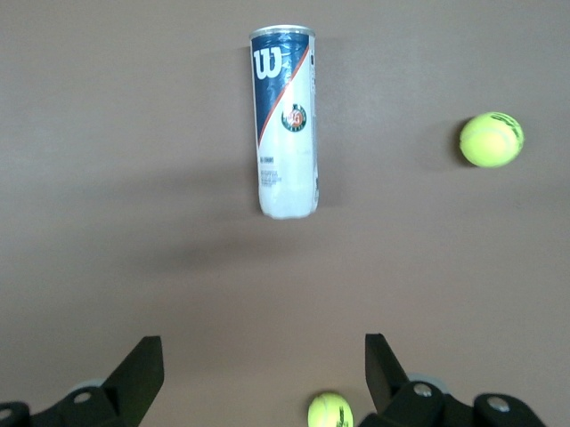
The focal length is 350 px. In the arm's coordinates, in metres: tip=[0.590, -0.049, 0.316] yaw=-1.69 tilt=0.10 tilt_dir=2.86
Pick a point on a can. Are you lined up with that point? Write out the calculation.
Can: pixel (281, 48)
Going straight down, the gripper lands at: (279, 219)
Error right in the picture: about 0.006 m
Error up in the picture: about 0.187 m
Picture right, in the arm's axes = (cos(yaw), sin(yaw)) = (cos(-1.69), sin(-1.69)) = (-0.119, -0.993)
Picture up, in the arm's axes = (-sin(yaw), cos(yaw)) = (0.993, -0.119)
Move = error right * picture right + error up * picture up = 0.006 * (-0.119, -0.993) + 0.187 * (0.993, -0.119) = (0.185, -0.028) m
Target = tip + move = (0.590, -0.049) + (0.185, -0.028) = (0.775, -0.077) m
Distance to move = sqrt(0.185^2 + (-0.028)^2) = 0.187 m
Lined up (within 0.02 m)? 0.187 >= 0.02, so no
